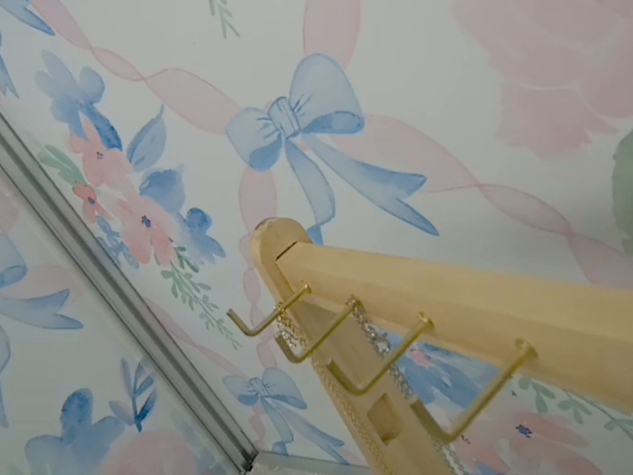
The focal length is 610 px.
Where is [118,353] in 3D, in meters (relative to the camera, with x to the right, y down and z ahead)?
(-0.256, 0.135, 0.792)

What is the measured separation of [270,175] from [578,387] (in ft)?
1.288

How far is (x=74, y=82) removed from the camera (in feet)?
1.942

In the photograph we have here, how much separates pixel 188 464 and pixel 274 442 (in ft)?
0.400

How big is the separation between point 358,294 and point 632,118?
0.207 m

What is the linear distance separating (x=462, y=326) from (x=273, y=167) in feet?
1.156

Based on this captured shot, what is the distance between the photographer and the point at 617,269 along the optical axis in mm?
396

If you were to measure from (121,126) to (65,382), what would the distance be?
0.322 m

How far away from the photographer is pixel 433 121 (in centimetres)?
40.3

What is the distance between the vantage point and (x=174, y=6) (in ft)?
1.523

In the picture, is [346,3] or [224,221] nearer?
[346,3]

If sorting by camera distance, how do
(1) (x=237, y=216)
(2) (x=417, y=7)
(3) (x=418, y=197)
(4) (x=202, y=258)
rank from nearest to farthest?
(2) (x=417, y=7)
(3) (x=418, y=197)
(1) (x=237, y=216)
(4) (x=202, y=258)

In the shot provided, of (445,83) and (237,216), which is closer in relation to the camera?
(445,83)

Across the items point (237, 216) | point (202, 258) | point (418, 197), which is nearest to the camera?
point (418, 197)

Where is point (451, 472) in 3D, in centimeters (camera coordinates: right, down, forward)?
(7.1, 11.5, 33.7)

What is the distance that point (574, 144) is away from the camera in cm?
36.1

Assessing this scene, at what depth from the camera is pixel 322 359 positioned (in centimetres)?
29.7

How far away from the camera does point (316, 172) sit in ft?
1.606

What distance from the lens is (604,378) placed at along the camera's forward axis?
14.1cm

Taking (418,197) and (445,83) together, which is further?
(418,197)

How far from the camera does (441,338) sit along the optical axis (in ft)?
0.628

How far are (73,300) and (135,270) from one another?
0.084m

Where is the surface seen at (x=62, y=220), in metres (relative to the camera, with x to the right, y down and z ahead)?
(-0.310, -0.021, 0.739)
